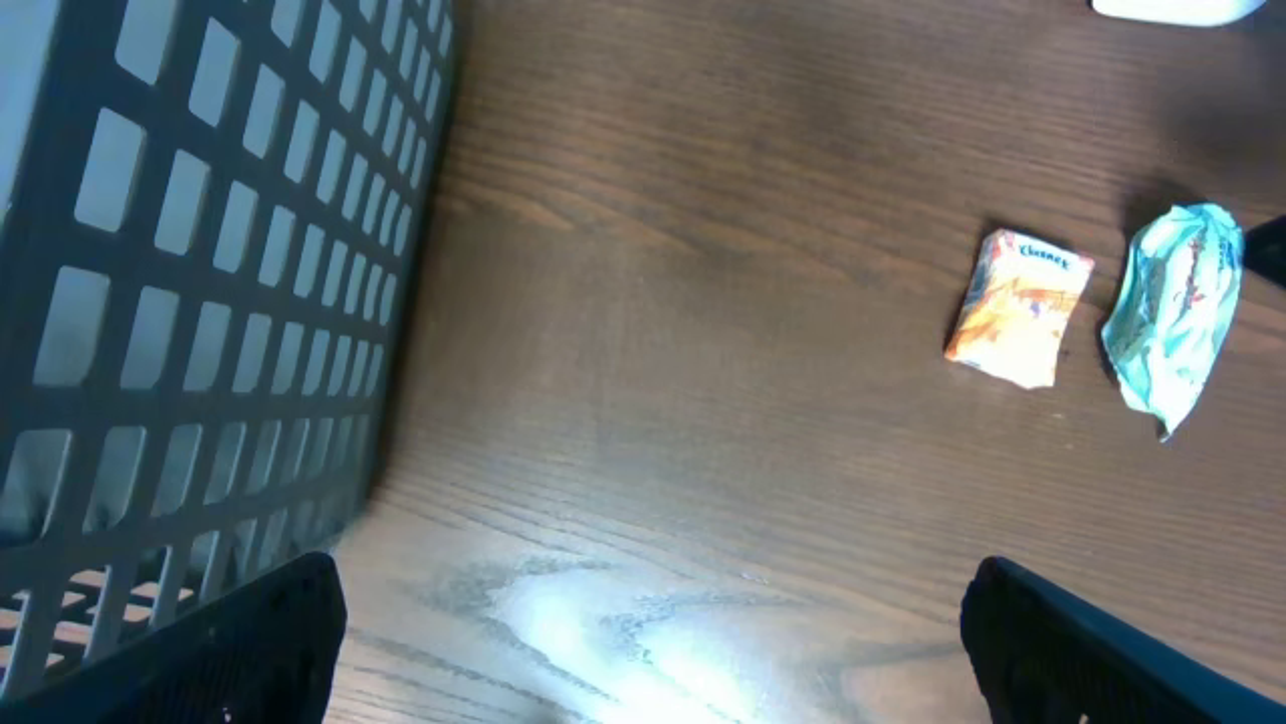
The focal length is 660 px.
Question: Estimate the distance from the camera to the green packet at column 1172, row 318. Round it.
Answer: 0.33 m

Question: Can u tell how long the green packet at column 1172, row 318 is
Round it.
Answer: 0.11 m

